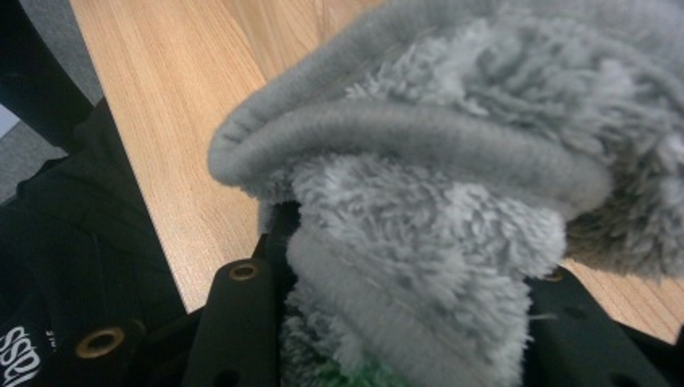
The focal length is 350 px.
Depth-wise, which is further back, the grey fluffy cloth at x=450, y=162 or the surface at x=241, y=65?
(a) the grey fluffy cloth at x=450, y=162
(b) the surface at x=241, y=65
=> (b) the surface at x=241, y=65
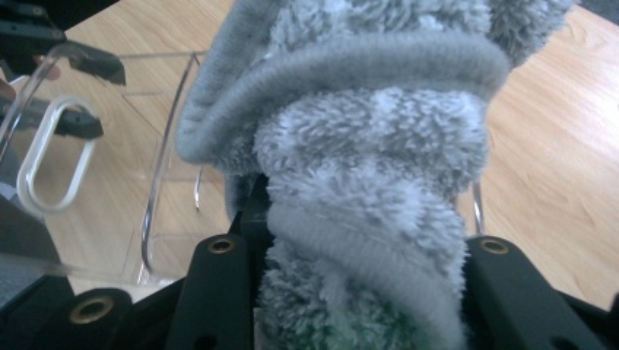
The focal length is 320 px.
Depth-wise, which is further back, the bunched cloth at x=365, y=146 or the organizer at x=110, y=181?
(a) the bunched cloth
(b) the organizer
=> (b) the organizer
